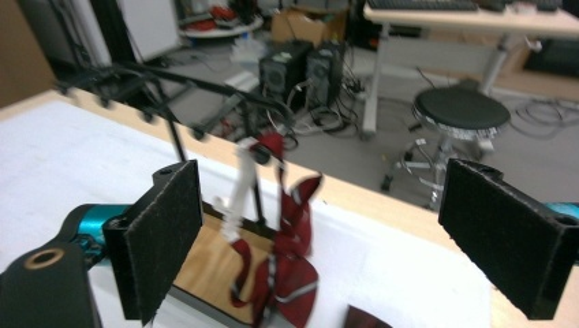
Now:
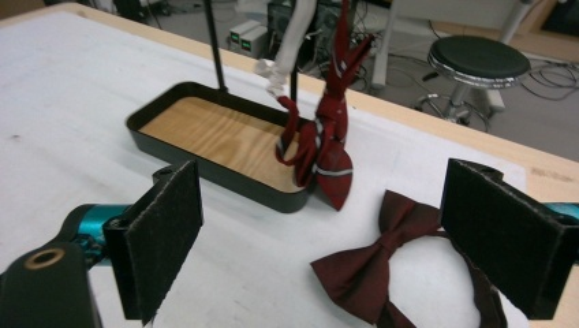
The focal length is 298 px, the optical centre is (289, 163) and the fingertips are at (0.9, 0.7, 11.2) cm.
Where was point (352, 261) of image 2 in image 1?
out of view
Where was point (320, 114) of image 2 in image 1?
[273, 250]
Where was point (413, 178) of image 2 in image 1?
[377, 286]
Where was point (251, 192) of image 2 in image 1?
[216, 316]
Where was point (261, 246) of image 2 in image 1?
out of view
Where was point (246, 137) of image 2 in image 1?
[217, 246]
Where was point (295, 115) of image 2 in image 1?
[249, 258]
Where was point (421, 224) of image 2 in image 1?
out of view
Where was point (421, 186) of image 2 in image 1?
[385, 297]
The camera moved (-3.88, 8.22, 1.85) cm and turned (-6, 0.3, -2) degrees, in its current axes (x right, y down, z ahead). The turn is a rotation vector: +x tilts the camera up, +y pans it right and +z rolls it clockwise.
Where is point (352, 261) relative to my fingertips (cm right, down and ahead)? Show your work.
In image 1: out of view, so can't triangulate
Depth ≈ 22.0 cm
Right of the camera = (x - centre x) * depth / focal length = (352 - 289) * 22.0 / 298 = 4.7 cm
Down from the camera = (y - centre y) * depth / focal length = (261 - 163) * 22.0 / 298 = 7.2 cm
Offset = (right, down, depth) - fingertips = (4.7, 7.2, 22.0) - (0.9, 0.7, 11.2) = (3.8, 6.5, 10.8) cm
If I closed now, would that point be between the fingertips? no
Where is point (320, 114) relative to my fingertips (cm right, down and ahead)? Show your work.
In image 1: (273, 250)
Lens distortion: small
With the camera's turn undone = (273, 250) rotated by (6, -0.3, 2) degrees = (269, 216)
Parallax in y = 216 - 114 = 102 px
Pixels from centre = 216 - 163 = 53 px
Depth = (focal length * move down - pixels from centre * move ahead) / parallax = (298 * 8.22 - 53 * 1.85) / 102 = (2449.56 - 98.05) / 102 = 2351.51 / 102 = 23.1 cm
Right of the camera = (x - centre x) * depth / focal length = (320 - 289) * 23.1 / 298 = 2.4 cm
Down from the camera = (y - centre y) * depth / focal length = (114 - 163) * 23.1 / 298 = -3.8 cm
Offset = (right, down, depth) - fingertips = (2.4, -3.8, 23.1) - (0.9, 0.7, 11.2) = (1.5, -4.5, 11.9) cm
If I closed now, would that point be between the fingertips? no
